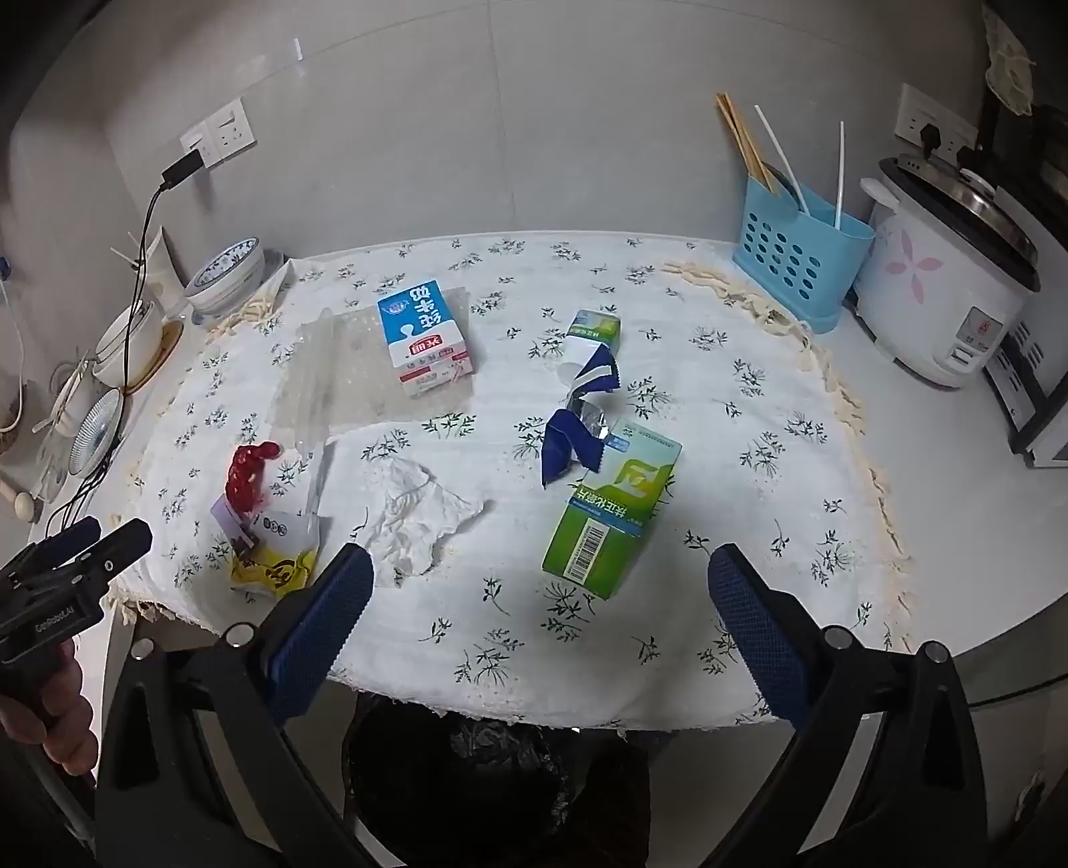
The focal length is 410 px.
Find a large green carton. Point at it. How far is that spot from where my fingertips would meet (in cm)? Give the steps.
Where the fingertips would meet: pixel (547, 549), depth ≈ 12.9 cm
Large green carton: pixel (609, 507), depth ≈ 24.2 cm
Forward = object depth - fingertip depth = 24.2 - 12.9 = 11.3 cm
Right of the fingertips ≈ 3.8 cm
Down from the fingertips ≈ 0.7 cm
Straight-line distance = √(forward² + right² + down²) = √(11.3² + 3.8² + 0.7²) = 11.9 cm
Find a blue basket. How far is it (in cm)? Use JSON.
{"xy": [806, 260], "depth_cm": 33.9}
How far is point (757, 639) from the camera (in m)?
0.07
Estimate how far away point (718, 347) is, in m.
0.37
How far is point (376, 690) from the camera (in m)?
0.23
